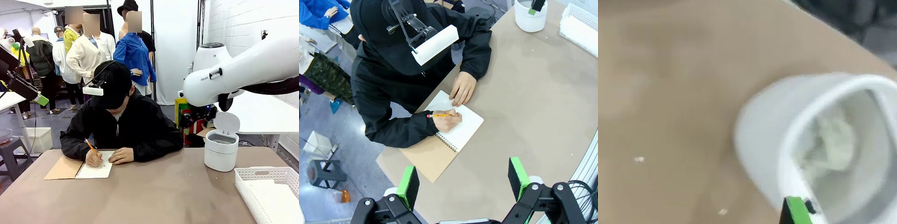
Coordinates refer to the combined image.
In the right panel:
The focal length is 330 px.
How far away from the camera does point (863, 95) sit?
0.29m

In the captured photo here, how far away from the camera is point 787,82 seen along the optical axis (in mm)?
322

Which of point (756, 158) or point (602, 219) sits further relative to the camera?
point (602, 219)

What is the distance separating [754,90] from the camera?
346 millimetres

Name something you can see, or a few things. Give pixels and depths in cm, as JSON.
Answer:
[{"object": "white bin", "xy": [762, 147], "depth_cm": 25.8}]

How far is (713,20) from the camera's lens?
32.7 centimetres

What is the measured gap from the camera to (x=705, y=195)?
1.125ft

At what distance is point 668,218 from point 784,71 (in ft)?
0.66

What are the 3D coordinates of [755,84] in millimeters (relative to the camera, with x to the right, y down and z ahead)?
(8, -29, 345)

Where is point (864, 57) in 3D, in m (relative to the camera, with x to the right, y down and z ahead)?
(0.143, -0.066, 0.379)

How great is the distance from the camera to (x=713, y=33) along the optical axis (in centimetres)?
32.8

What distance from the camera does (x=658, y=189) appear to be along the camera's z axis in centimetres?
32.9

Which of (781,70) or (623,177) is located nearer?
(623,177)

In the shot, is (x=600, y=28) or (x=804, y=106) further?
(x=600, y=28)

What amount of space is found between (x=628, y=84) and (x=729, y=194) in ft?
0.52

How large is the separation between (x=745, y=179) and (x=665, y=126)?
106 millimetres

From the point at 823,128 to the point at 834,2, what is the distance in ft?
3.72

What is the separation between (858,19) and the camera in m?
1.37
